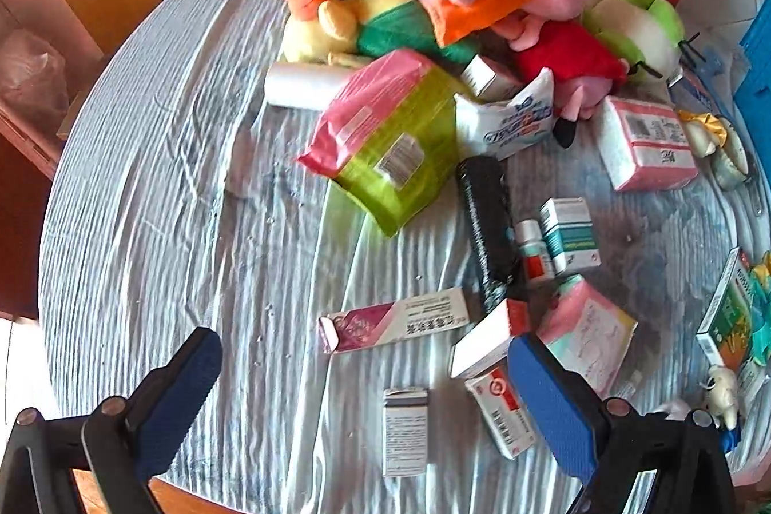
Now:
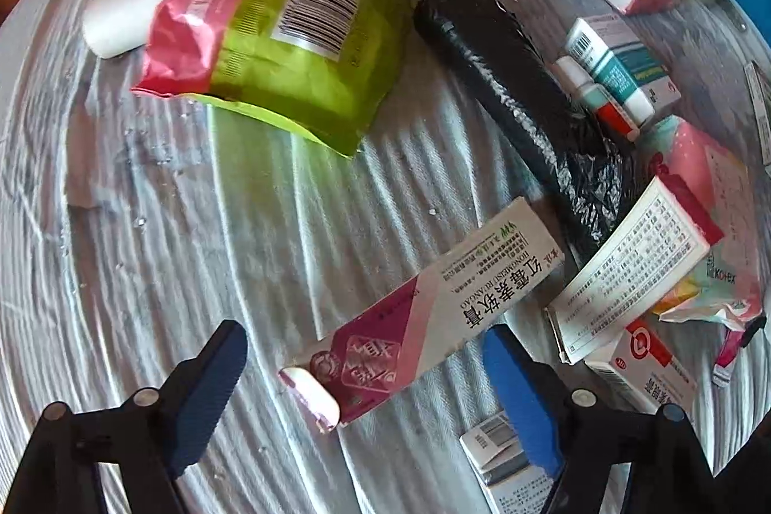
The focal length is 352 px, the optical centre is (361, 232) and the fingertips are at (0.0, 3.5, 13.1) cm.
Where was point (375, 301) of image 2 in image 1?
[372, 305]
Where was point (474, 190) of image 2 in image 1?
[443, 274]
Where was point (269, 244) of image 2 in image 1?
[336, 261]
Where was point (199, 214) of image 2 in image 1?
[306, 232]
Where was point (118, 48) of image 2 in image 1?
[281, 104]
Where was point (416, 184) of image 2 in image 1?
[416, 261]
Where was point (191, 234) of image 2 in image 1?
[298, 240]
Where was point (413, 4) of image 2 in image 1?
[458, 161]
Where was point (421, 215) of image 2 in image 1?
[412, 276]
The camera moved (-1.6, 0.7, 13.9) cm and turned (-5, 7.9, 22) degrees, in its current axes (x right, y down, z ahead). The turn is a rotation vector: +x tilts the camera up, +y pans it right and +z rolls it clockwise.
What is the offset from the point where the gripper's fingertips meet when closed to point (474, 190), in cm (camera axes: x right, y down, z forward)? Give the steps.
In image 1: (443, 274)
Lens distortion: small
With the camera's turn undone = (443, 274) rotated by (5, -7.9, -22) degrees = (398, 219)
Parallax in x = 398 - 474 = -76 px
Pixels from centre = 398 - 361 = 37 px
Depth = (focal length * move right - pixels from centre * move ahead) / parallax = (352 * (-1.6) - 37 * 13.9) / (-76) = (-563.2 - 514.3) / (-76) = -1077.5 / (-76) = 14.2 cm
Right of the camera ~ 4.7 cm
Down from the camera ~ -1.8 cm
From the fingertips = (right, down, depth) - fingertips = (4.7, -1.8, 14.2) - (0.0, 3.5, 13.1) = (4.7, -5.3, 1.1) cm
If I closed now, would that point be between the fingertips? no
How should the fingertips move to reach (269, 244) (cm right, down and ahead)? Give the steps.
In image 1: (336, 261)
Lens distortion: small
With the camera's turn undone = (336, 261) rotated by (5, -7.9, -22) degrees = (295, 248)
Parallax in x = 295 - 269 = 26 px
Pixels from centre = 295 - 361 = -66 px
Depth = (focal length * move right - pixels from centre * move ahead) / parallax = (352 * (-1.6) - (-66) * 13.9) / 26 = (-563.2 - (-917.4)) / 26 = 354.2 / 26 = 13.6 cm
Right of the camera = (x - centre x) * depth / focal length = (269 - 361) * 13.6 / 352 = -3.6 cm
Down from the camera = (y - centre y) * depth / focal length = (244 - 232) * 13.6 / 352 = 0.5 cm
From the fingertips = (right, down, depth) - fingertips = (-3.6, 0.5, 13.6) - (0.0, 3.5, 13.1) = (-3.6, -3.0, 0.5) cm
If I closed now, would that point be between the fingertips? no
